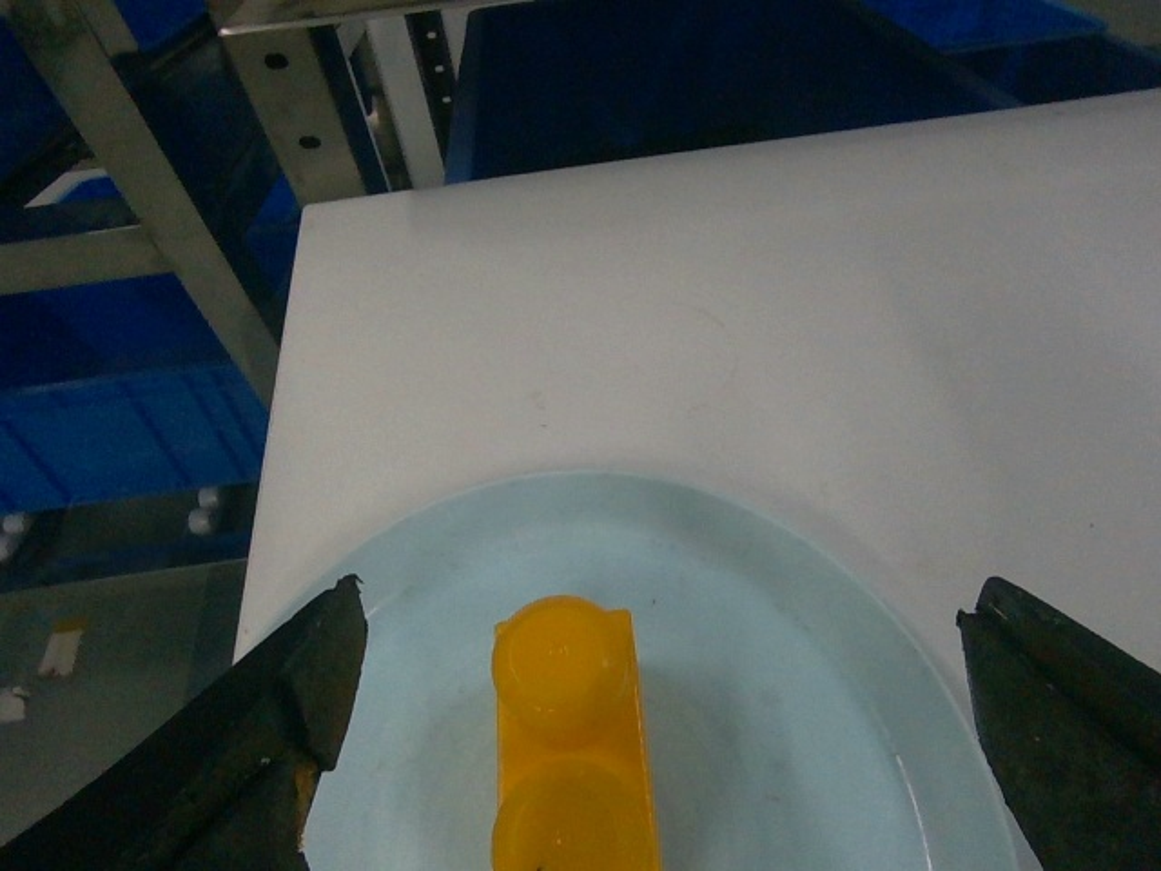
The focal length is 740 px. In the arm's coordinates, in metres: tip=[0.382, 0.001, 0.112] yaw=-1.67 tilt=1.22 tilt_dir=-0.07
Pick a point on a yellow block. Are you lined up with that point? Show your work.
Yellow block: at (566, 737)
Spot straight below the gripper: (669, 799)
Error right in the image: about -0.018 m
Error up in the image: about -0.002 m
Image right, in the arm's axes = (cos(yaw), sin(yaw)) = (cos(-1.67), sin(-1.67)) = (-0.099, -0.995)
Image up, in the arm's axes = (-sin(yaw), cos(yaw)) = (0.995, -0.099)
Move = error right * image right + error up * image up = -0.018 * (-0.099, -0.995) + (-0.002) * (0.995, -0.099) = (0.000, 0.018) m
Target = tip + move = (0.382, 0.001) + (0.000, 0.018) = (0.382, 0.019) m
Length of the move = sqrt(0.000^2 + 0.018^2) = 0.018 m
Lined up (within 0.02 m)? 0.018 < 0.02, so yes
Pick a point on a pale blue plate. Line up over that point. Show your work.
Pale blue plate: at (764, 617)
Spot straight below the gripper: (669, 799)
Error right in the image: about 0.030 m
Error up in the image: about 0.044 m
Image right, in the arm's axes = (cos(yaw), sin(yaw)) = (cos(-1.67), sin(-1.67)) = (-0.099, -0.995)
Image up, in the arm's axes = (-sin(yaw), cos(yaw)) = (0.995, -0.099)
Move = error right * image right + error up * image up = 0.030 * (-0.099, -0.995) + 0.044 * (0.995, -0.099) = (0.041, -0.034) m
Target = tip + move = (0.382, 0.001) + (0.041, -0.034) = (0.423, -0.033) m
Length of the move = sqrt(0.041^2 + (-0.034)^2) = 0.053 m
Lined up before moving (within 0.02 m)? 0.053 >= 0.02, so no
